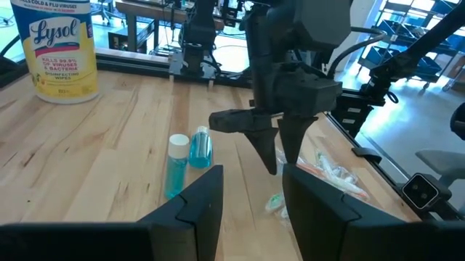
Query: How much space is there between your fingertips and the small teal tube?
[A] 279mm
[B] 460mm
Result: A
